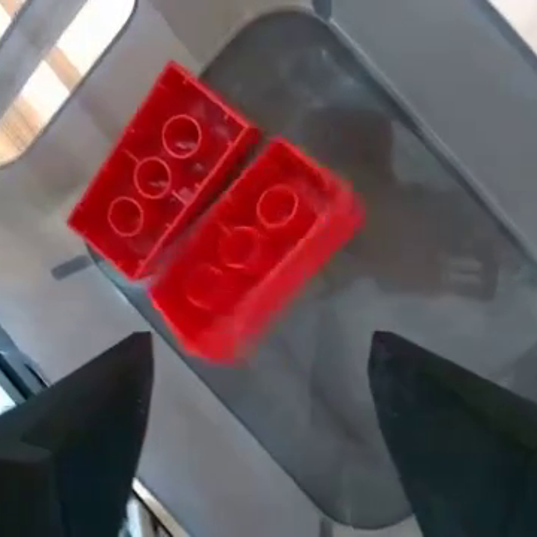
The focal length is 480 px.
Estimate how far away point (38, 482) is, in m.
0.053
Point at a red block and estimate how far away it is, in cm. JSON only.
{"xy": [185, 140], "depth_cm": 13.4}
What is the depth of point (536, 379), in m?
0.169
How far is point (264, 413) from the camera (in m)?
0.199
